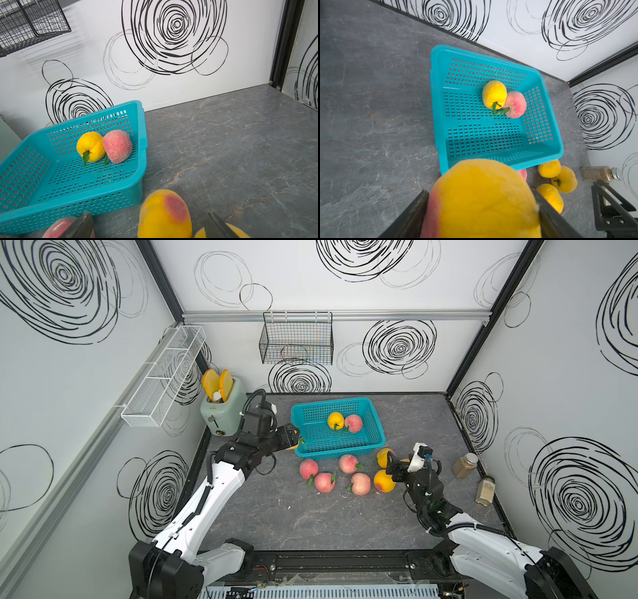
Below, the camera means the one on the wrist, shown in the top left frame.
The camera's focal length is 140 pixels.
The blushed peach at 166,228: how do the jaws need to move on all three axes to get there? The gripper-frame move from the fingertips to the blushed peach at 166,228 is 2.0 cm to the right, 8.9 cm down and 3.4 cm forward.
